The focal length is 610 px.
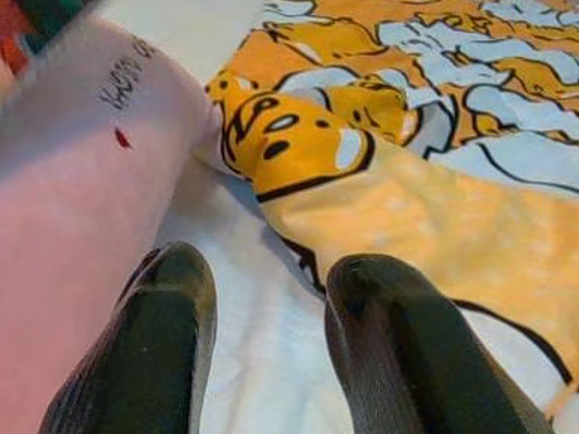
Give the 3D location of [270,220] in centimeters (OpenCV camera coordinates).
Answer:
(-1.3, 0.2, 35.8)

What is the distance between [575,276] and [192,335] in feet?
0.962

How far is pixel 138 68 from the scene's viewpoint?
12.22 inches

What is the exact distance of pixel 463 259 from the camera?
0.322 m

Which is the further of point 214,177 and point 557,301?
point 214,177

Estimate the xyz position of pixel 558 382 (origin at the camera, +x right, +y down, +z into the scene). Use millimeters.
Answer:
(109, 68, 259)

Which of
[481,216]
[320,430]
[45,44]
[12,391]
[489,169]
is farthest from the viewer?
[489,169]

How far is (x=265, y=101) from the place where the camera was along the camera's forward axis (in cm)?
39.9

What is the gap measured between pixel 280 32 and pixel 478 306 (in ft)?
1.608

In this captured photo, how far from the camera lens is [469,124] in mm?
551

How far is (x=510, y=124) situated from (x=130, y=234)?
432 millimetres

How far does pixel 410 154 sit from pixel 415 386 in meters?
0.345

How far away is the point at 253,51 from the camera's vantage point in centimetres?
63.6

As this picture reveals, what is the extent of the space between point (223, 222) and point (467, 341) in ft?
1.042

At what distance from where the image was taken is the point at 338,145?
0.373m

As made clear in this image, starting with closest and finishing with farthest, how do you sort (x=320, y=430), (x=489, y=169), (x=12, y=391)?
(x=12, y=391) → (x=320, y=430) → (x=489, y=169)

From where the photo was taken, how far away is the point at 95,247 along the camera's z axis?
0.701 ft

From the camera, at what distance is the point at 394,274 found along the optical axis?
92 millimetres

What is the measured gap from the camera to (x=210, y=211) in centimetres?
39.3

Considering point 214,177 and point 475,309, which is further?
point 214,177

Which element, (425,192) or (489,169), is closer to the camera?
(425,192)

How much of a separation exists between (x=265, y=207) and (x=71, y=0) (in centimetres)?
16.8

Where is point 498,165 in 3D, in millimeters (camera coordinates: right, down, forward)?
(161, -40, 489)
